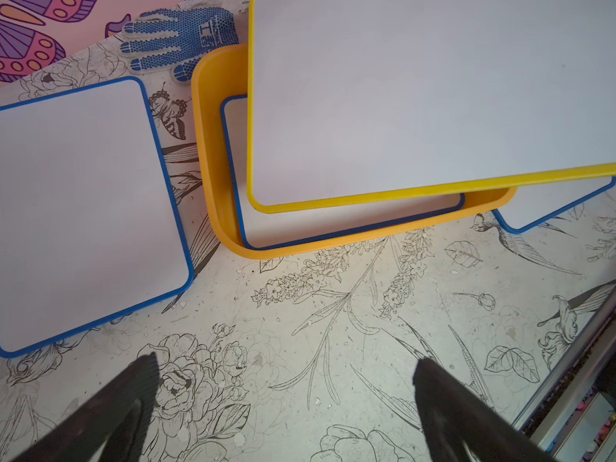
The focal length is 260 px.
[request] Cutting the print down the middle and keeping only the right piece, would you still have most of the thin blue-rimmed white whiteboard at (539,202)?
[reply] yes
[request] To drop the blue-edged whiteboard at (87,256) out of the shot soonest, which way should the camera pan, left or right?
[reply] right
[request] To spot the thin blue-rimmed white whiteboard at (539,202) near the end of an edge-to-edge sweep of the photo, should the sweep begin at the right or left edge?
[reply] left
